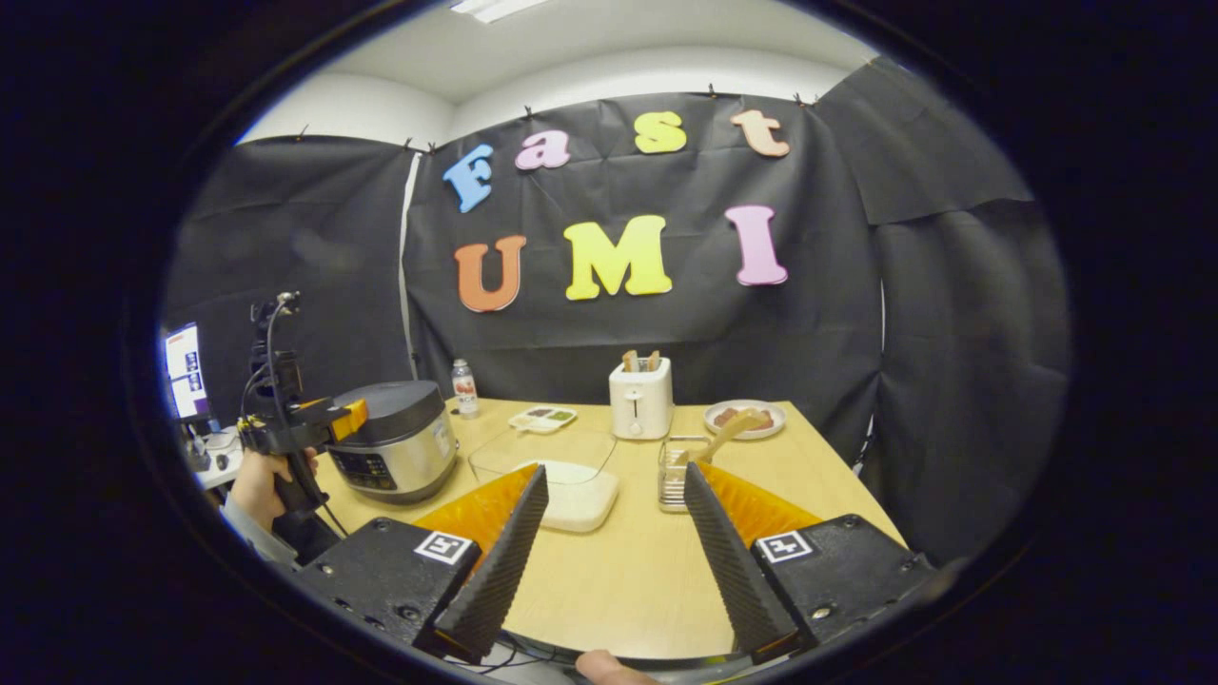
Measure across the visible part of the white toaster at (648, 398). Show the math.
Physical span ≈ 13.7 cm
Edge pixels: (610, 402), (671, 397)
Span in pixels = √((671 - 610)² + (402 - 397)²) = 61 px
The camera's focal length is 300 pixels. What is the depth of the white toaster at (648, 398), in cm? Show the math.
Depth = focal length · physical span / span in pixels = 300 · 13.7 / 61 = 67.4 cm
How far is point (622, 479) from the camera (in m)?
0.49
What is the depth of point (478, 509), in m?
0.10
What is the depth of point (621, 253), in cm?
95.6
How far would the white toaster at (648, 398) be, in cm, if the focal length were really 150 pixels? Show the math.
Depth = focal length · physical span / span in pixels = 150 · 13.7 / 61 = 33.7 cm
